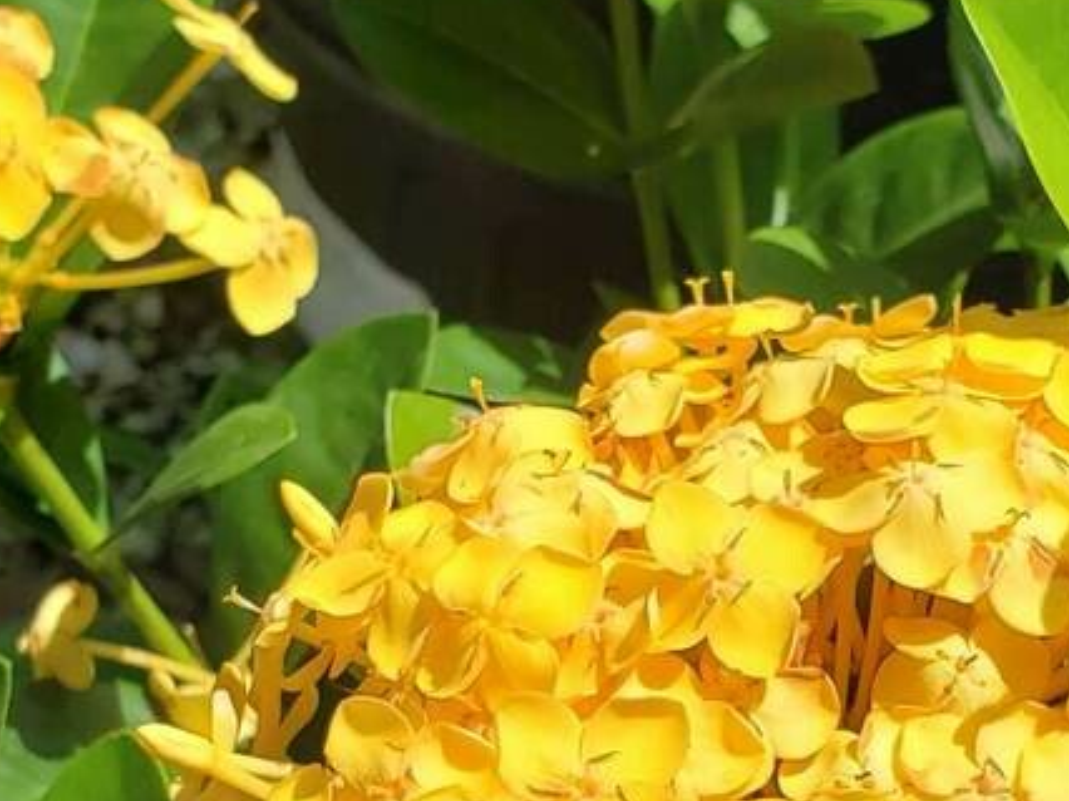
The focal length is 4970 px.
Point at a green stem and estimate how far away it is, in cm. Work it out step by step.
Pixel: (94, 541)
Edges: (3, 418), (199, 669)
Span in the image = √((199 - 3)² + (669 - 418)²) = 318 px
Real span ≈ 4.1 cm
Depth = focal length · real span / span in the image = 4970 · 4.1 / 318 = 64.1 cm
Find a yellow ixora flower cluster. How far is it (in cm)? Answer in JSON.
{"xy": [809, 764], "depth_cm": 51.1}
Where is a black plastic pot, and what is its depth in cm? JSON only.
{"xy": [372, 126], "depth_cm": 102.9}
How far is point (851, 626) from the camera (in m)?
0.535
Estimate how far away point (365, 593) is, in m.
0.532
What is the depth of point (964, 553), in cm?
50.7
